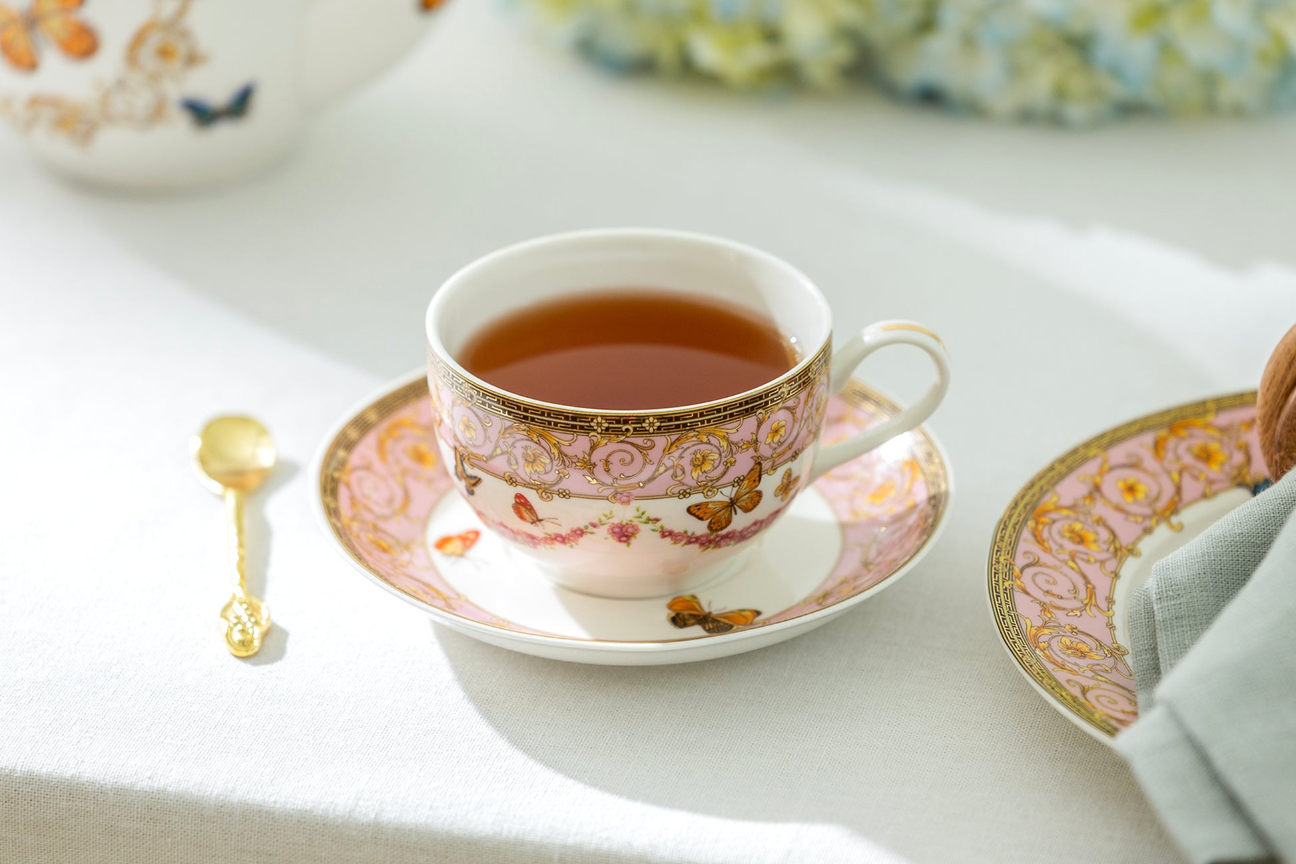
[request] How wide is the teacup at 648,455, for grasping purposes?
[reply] 8.0 centimeters
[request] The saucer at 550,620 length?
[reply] 14.0 centimeters
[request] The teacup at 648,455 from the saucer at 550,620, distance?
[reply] 4.9 centimeters
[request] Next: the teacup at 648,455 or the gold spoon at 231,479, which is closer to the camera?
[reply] the teacup
